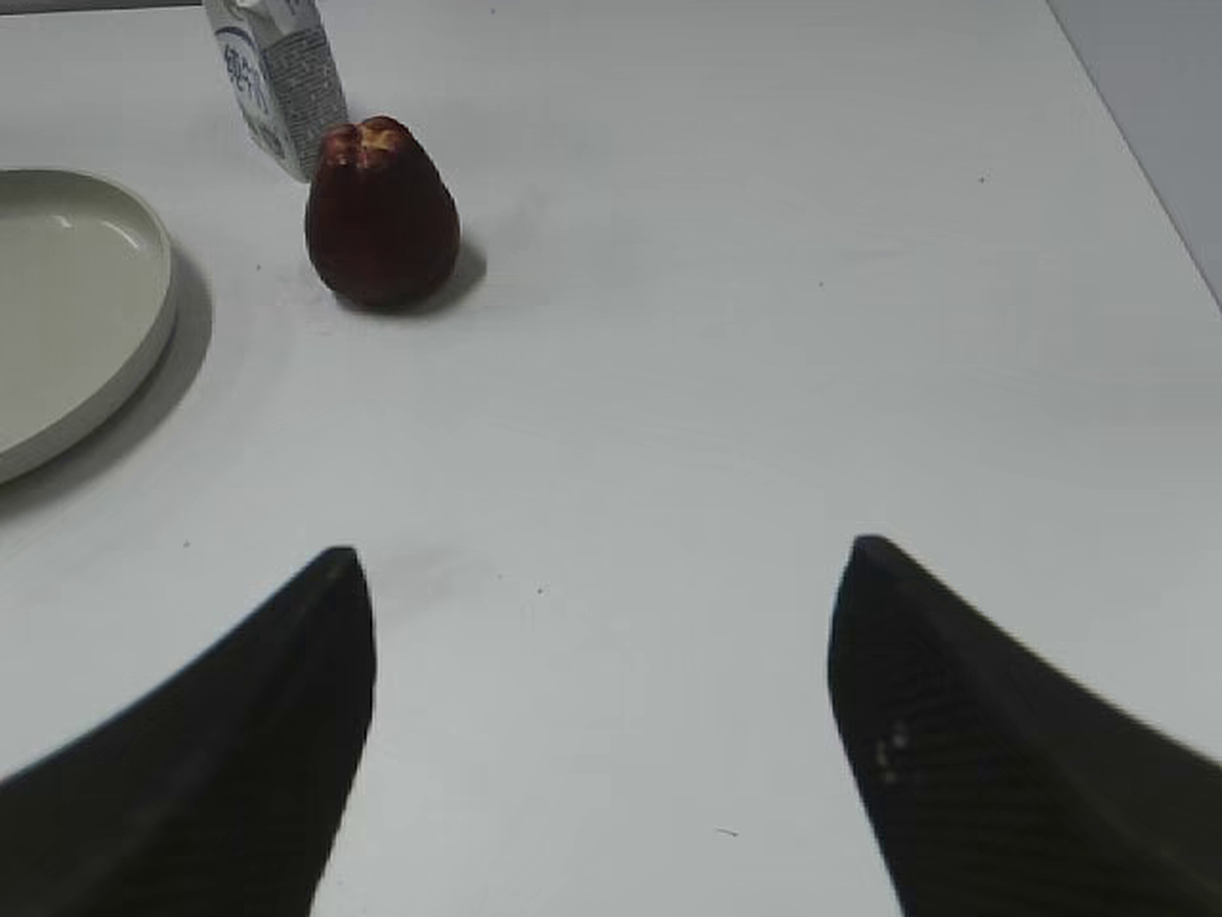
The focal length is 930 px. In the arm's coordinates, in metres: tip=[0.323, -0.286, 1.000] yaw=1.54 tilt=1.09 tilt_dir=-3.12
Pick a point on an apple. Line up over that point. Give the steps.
Apple: at (380, 214)
Where the gripper would land: below the picture
Gap right in the picture ≈ -0.115 m
Gap up in the picture ≈ 0.291 m
Picture right, in the arm's axes = (cos(yaw), sin(yaw)) = (cos(1.54), sin(1.54)) = (0.031, 1.000)
Picture up, in the arm's axes = (-sin(yaw), cos(yaw)) = (-1.000, 0.031)
Move = gap right × picture right + gap up × picture up = -0.115 × (0.031, 1.000) + 0.291 × (-1.000, 0.031) = (-0.295, -0.106) m
New position = tip + move = (0.323, -0.286) + (-0.295, -0.106) = (0.028, -0.392) m
Length of the move = √((-0.295)² + (-0.106)²) = 0.313 m
Lined up already (within 0.02 m)? 0.313 ≥ 0.02, so no
